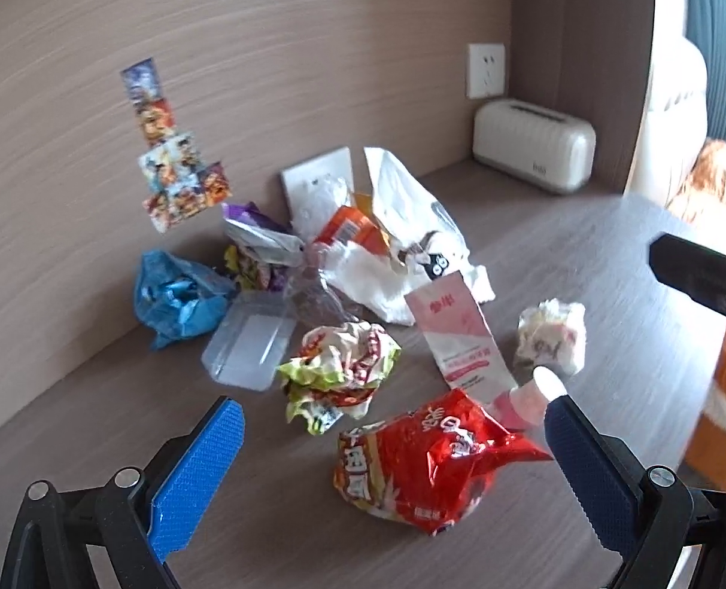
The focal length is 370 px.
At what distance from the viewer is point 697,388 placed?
20.9 cm

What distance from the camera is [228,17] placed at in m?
0.241

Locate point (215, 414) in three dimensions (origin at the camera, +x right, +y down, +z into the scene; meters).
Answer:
(-0.042, 0.033, 0.094)

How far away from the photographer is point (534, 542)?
16.7 cm

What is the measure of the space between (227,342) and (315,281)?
10.0 cm

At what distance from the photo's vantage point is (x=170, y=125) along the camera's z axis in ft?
0.888

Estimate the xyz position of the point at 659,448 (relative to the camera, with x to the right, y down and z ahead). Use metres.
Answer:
(0.214, 0.113, 0.186)

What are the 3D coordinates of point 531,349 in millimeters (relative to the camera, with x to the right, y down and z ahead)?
(123, 40, 247)

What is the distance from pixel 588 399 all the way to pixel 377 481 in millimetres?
167

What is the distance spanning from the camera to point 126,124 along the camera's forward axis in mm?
243

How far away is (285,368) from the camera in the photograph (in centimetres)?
20.2

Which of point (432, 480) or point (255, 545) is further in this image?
point (255, 545)

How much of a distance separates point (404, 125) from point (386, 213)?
8.49 inches

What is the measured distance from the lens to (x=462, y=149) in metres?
0.518

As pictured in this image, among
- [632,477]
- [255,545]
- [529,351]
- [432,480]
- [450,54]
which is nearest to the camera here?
[632,477]

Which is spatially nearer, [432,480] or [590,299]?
[432,480]

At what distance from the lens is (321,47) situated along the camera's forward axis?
311 mm

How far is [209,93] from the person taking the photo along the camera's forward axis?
0.906 feet

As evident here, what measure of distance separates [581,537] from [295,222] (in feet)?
1.176

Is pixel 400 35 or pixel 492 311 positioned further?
pixel 400 35

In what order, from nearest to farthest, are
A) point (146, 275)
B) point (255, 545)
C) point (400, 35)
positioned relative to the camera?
point (255, 545) < point (146, 275) < point (400, 35)

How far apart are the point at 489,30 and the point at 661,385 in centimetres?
50.5

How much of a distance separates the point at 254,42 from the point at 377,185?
0.187 meters
